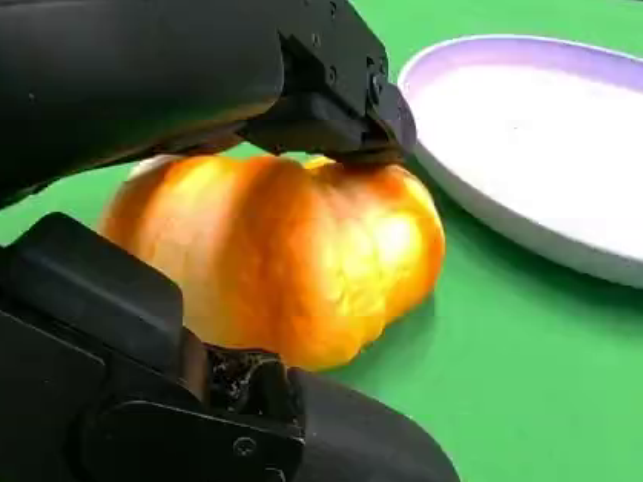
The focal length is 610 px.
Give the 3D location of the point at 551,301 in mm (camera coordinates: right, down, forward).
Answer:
(80, 21, 214)

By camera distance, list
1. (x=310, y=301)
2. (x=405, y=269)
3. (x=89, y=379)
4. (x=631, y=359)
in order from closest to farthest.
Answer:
(x=89, y=379)
(x=310, y=301)
(x=405, y=269)
(x=631, y=359)

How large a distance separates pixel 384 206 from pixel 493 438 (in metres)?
0.070

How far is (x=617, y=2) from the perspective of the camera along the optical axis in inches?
21.20

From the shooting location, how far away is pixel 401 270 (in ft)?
0.534

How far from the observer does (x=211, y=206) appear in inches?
5.76

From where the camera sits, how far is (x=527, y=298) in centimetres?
21.3

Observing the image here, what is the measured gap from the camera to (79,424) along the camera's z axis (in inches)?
3.05

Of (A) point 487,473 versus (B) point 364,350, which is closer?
(A) point 487,473

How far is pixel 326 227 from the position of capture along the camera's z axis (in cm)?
14.5

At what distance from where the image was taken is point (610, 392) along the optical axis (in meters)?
0.185

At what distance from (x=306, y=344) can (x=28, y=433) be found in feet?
0.238

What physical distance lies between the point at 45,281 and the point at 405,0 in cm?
43.0

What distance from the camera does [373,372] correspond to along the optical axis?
176mm

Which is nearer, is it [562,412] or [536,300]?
[562,412]

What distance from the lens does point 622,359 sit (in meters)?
0.197

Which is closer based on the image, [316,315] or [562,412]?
[316,315]

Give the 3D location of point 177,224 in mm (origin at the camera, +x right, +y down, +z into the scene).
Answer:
(-35, -4, 147)

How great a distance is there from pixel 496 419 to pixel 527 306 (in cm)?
5.3

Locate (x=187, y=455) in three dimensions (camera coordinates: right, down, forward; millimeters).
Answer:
(-18, 29, 80)

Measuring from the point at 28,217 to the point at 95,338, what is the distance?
14.8 centimetres

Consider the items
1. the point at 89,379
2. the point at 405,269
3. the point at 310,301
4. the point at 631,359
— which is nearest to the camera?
the point at 89,379

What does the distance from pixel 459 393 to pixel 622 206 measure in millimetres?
138
